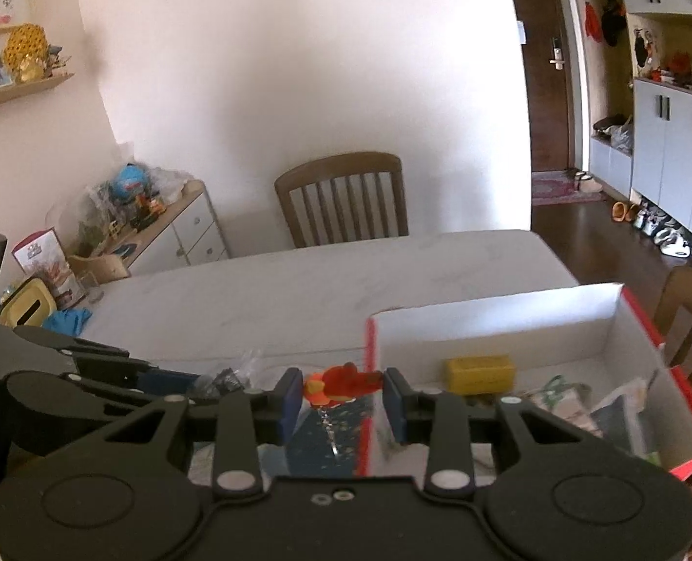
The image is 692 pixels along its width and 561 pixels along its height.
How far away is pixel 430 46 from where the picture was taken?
1028 mm

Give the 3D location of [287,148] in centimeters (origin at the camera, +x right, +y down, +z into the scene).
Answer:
(-21.8, -49.4, 127.5)

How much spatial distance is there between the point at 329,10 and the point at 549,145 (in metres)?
2.411

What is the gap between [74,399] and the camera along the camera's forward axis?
0.369ft

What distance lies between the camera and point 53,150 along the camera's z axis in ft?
2.958

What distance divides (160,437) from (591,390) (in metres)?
0.408

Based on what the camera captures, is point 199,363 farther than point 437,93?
No

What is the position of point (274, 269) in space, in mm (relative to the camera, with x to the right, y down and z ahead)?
(-139, -22, 697)

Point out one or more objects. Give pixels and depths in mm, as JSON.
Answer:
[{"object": "yellow block", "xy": [480, 372], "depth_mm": 341}, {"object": "red-and-orange keychain toy", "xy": [343, 383], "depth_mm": 134}]

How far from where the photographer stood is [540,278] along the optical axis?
50.8cm

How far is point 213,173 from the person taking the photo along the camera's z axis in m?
1.338

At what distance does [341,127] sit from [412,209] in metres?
0.421

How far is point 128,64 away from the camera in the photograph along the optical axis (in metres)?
1.061

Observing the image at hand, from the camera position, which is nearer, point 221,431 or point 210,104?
point 221,431

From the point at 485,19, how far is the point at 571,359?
1.175 metres

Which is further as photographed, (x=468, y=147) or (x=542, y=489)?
(x=468, y=147)

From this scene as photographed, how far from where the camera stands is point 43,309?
69.4 cm

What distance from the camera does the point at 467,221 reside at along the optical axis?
4.568 feet
